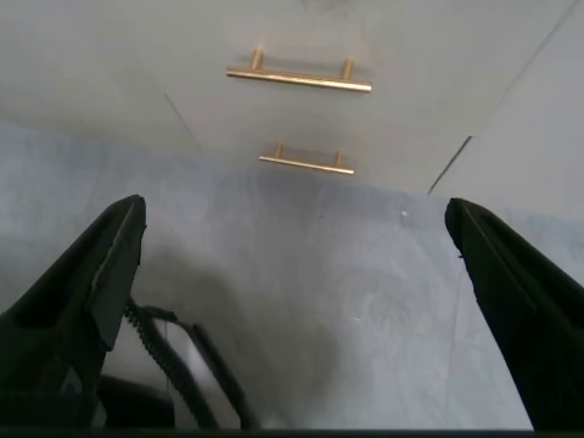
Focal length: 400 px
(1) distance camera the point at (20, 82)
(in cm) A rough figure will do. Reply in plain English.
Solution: About 60 centimeters from the camera.
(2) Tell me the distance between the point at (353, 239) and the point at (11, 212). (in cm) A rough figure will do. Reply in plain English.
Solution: Estimated: 76 centimeters.
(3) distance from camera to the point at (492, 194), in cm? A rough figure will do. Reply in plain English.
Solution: Its depth is about 66 centimeters.
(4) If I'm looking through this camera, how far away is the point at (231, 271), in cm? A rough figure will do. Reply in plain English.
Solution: Approximately 79 centimeters.
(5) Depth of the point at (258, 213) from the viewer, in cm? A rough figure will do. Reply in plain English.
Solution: Estimated at 82 centimeters.
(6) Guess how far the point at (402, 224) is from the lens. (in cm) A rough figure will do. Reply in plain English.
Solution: The point at (402, 224) sits about 79 centimeters away.
